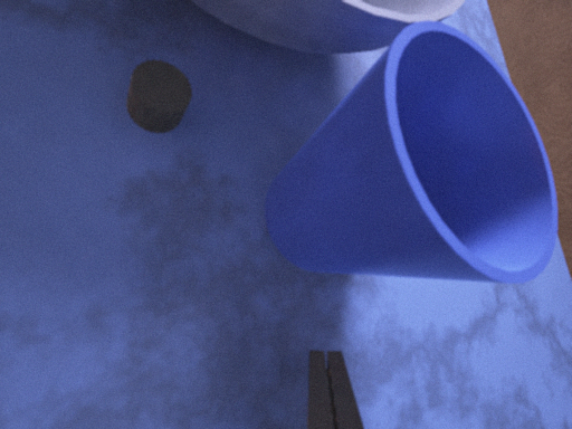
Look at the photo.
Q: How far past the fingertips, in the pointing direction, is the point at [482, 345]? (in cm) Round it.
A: 7 cm
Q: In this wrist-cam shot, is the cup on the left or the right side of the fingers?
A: right
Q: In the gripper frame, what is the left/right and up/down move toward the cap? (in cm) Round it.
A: left by 6 cm; up by 10 cm
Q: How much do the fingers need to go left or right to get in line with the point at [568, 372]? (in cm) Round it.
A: right by 18 cm
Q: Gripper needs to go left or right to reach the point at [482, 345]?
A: right
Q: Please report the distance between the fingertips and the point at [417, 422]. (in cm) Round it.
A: 7 cm
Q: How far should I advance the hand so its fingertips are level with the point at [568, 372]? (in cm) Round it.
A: 11 cm
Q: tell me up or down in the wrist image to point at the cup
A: up
